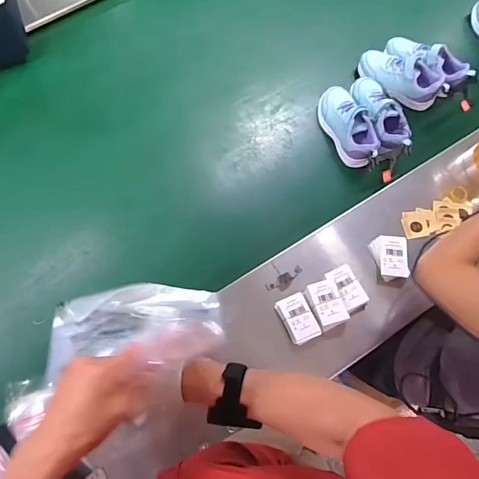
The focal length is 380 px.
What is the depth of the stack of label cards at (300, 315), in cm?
72.3
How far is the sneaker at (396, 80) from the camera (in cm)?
89.2
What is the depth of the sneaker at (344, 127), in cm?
86.7
